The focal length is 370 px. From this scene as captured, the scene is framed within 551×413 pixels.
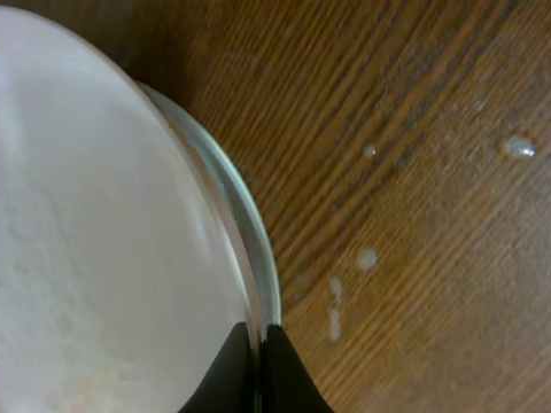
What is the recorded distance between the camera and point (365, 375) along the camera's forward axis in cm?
14.5

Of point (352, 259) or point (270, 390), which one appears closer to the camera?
point (270, 390)

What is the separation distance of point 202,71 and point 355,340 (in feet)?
0.41

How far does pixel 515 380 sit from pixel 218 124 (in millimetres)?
142

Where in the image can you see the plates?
[66,218]

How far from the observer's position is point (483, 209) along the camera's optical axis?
12.7 cm

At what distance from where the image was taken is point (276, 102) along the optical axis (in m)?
0.14

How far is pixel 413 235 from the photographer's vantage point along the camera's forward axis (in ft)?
0.44

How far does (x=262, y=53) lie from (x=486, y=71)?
3.06 inches

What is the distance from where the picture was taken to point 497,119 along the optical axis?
0.403 feet

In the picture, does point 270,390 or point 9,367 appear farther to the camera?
point 9,367

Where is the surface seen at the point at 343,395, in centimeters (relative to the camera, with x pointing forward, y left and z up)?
(14.8, -2.7, -7.5)

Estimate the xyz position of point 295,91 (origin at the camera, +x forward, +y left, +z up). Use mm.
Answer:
(142, -7, 44)

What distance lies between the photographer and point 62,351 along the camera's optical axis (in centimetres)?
13.4

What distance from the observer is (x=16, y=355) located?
0.14 m

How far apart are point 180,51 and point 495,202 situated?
0.13 meters

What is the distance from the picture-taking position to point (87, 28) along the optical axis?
0.17 meters
